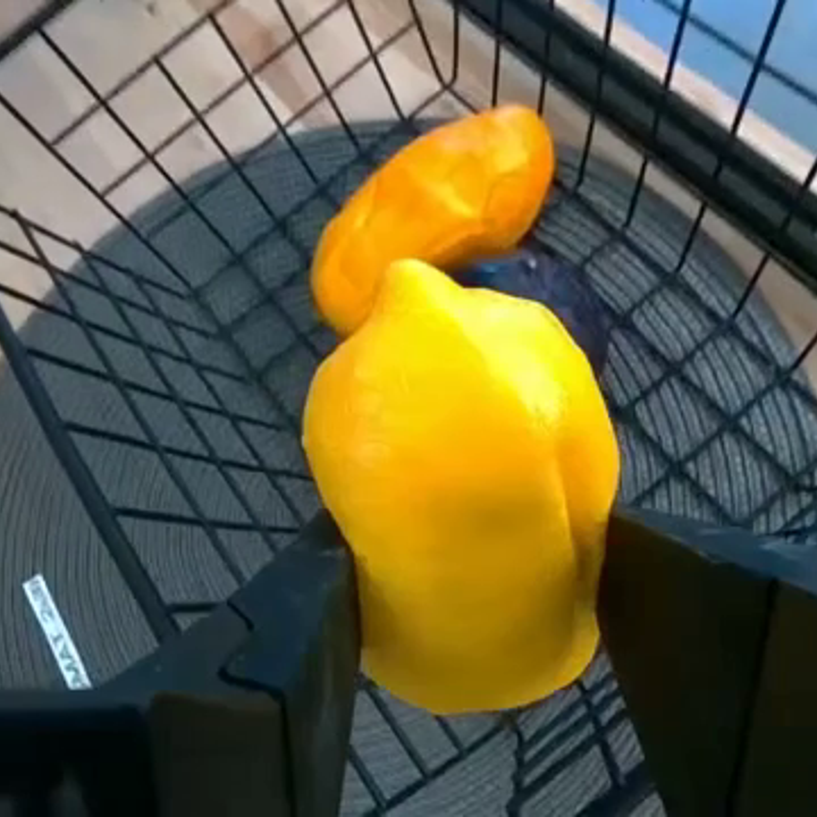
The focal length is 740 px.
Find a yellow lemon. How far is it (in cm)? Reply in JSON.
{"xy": [459, 427], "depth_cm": 8.8}
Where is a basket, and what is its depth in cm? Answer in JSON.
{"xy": [777, 230], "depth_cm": 27.5}
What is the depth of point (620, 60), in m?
0.313
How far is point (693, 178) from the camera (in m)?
0.295
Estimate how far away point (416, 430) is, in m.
0.089
